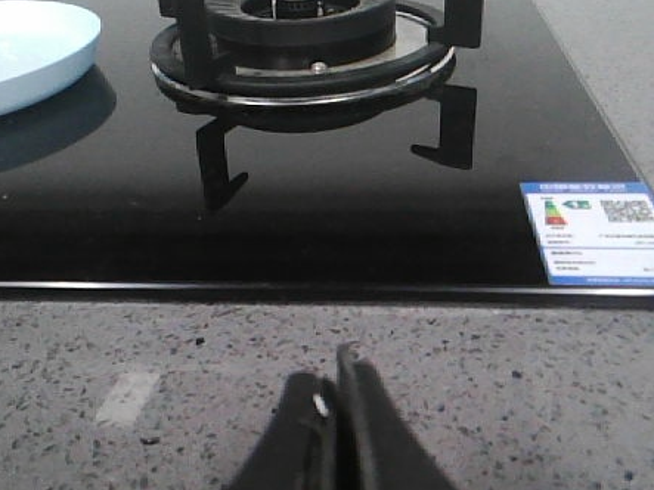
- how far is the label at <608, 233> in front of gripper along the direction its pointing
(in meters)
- approx. 0.134 metres
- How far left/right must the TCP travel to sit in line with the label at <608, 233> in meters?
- right: 0.094 metres
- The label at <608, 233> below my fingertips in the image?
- no
